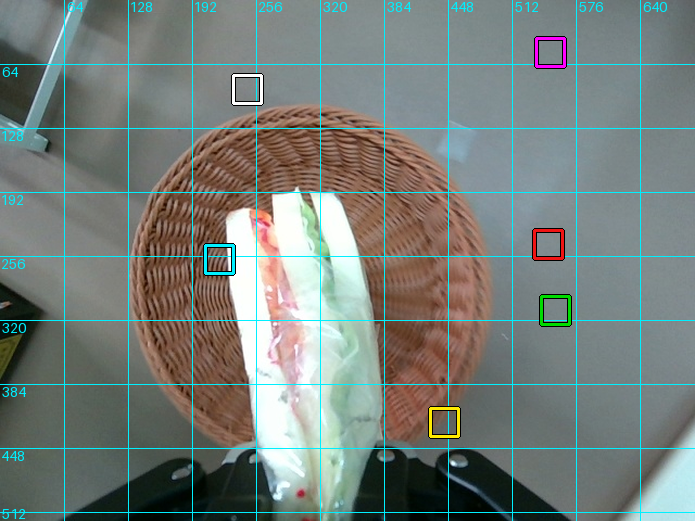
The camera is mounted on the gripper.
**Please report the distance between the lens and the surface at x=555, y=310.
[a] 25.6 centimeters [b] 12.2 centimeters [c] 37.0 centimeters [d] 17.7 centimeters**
[c]

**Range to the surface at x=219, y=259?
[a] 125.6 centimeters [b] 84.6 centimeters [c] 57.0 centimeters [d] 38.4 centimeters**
[d]

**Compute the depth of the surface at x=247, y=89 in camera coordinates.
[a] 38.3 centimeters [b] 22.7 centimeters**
[a]

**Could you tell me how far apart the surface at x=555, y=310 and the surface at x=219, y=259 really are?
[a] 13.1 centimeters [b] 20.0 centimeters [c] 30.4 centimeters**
[c]

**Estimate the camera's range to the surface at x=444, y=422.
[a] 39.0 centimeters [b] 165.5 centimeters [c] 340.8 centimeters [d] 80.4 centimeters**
[a]

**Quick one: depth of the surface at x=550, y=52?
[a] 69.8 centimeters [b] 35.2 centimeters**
[b]

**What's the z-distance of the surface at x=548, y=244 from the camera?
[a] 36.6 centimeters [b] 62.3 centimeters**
[a]

